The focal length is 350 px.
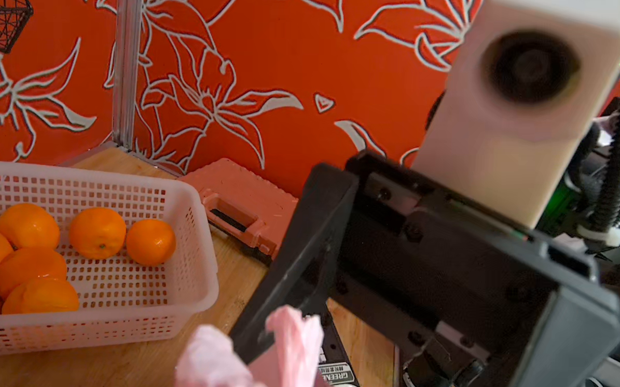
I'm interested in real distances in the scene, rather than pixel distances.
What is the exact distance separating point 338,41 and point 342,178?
624mm

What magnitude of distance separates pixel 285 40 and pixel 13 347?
0.631 meters

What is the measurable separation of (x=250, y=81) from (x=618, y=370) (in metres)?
0.933

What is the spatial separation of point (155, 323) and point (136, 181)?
242 millimetres

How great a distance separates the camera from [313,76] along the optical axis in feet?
2.381

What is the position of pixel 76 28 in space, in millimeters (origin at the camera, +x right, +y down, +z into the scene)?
(-432, -283, 646)

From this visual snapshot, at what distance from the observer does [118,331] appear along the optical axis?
397mm

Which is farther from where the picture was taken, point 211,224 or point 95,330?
point 211,224

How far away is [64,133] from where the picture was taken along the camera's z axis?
699 mm

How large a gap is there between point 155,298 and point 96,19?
0.532 meters

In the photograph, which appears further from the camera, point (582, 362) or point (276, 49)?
point (276, 49)

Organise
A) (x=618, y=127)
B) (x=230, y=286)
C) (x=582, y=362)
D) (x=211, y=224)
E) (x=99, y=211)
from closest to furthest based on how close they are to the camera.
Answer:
1. (x=582, y=362)
2. (x=618, y=127)
3. (x=99, y=211)
4. (x=230, y=286)
5. (x=211, y=224)

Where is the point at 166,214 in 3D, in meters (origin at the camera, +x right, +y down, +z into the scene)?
(-0.249, 0.035, 0.591)

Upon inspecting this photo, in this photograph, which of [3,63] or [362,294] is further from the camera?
[3,63]

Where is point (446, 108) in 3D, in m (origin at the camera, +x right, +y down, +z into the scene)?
(0.050, -0.029, 0.135)

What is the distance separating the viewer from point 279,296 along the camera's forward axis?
108 millimetres

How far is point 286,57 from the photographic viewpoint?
2.374 ft

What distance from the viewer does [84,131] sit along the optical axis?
75.6cm

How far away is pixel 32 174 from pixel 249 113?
1.390 ft

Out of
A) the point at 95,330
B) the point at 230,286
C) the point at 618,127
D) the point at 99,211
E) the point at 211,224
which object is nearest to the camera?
the point at 618,127

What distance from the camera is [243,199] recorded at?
2.338 feet

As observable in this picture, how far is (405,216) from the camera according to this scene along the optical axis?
135mm

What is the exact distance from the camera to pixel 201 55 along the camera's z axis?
762mm
